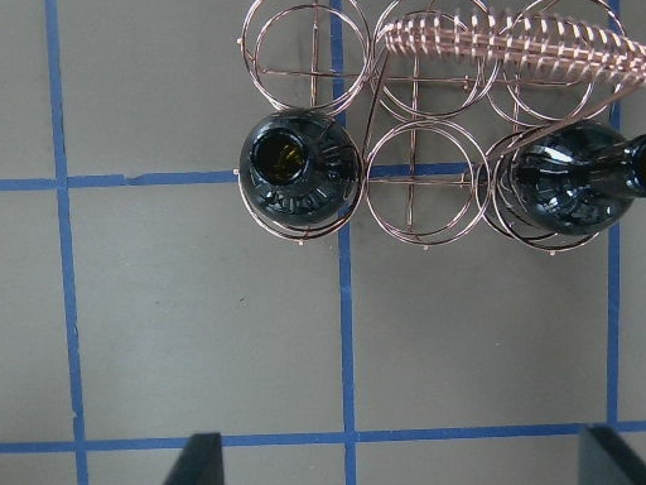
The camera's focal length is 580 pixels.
Input: The basket at pixel x=422, y=137: how far in front of the fingers, along the direction the hand points, in cm? Roughly is fine.
Output: 36 cm
Input: How far do I shift left or right to line up with the basket at pixel x=422, y=137, in cm? Roughly is fine.
Output: right by 5 cm
Input: wrist cam says up or down from the tool axis for the basket at pixel x=422, y=137?
Output: up
